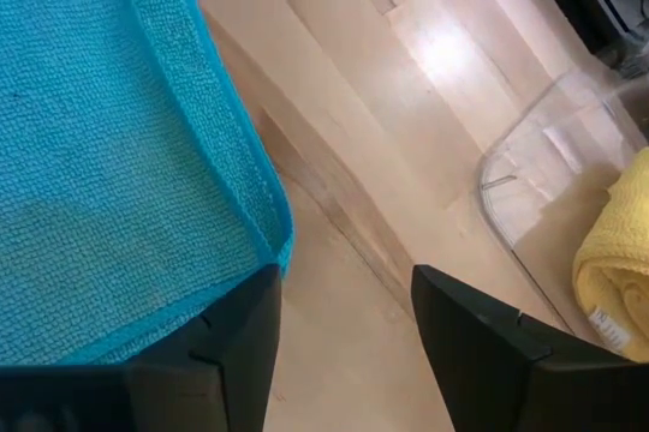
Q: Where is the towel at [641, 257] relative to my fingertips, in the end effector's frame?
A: Right by 13.5 cm, then down by 2.5 cm, then forward by 6.2 cm.
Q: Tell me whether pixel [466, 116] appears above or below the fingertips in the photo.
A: Above.
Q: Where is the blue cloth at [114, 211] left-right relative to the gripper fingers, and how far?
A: Left by 8.0 cm.
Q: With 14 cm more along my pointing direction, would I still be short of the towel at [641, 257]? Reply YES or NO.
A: NO.
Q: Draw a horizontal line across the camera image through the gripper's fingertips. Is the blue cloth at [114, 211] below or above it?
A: Above.
